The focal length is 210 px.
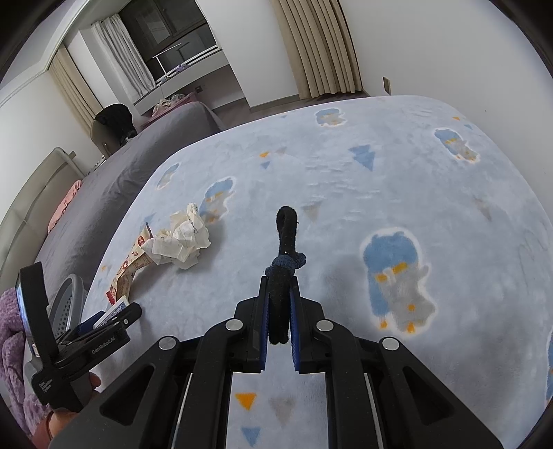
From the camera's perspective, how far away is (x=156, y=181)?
41.0 cm

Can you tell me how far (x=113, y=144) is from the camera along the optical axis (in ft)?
5.051

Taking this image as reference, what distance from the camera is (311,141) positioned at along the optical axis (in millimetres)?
286

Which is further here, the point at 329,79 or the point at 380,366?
the point at 329,79

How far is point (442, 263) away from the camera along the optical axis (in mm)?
128

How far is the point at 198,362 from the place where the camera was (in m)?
0.058

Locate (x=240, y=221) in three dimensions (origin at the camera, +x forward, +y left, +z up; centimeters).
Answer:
(23.0, 4.0, 1.6)

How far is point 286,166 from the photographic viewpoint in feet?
0.871

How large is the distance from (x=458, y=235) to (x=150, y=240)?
0.287 metres

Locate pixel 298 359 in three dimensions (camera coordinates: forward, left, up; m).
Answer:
(0.067, -0.007, -0.044)

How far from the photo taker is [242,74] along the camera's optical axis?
1.504m

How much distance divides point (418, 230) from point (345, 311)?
9.3 cm

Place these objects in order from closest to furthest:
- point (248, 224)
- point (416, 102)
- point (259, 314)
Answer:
point (259, 314) < point (248, 224) < point (416, 102)

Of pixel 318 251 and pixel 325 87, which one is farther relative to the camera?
pixel 325 87

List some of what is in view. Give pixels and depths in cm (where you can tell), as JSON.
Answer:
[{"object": "black hair tie", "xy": [285, 248]}, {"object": "paper", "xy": [183, 238], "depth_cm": 19.5}]

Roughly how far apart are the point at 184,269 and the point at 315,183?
17.2cm

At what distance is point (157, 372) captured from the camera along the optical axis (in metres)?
0.050

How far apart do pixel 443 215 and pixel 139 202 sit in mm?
509
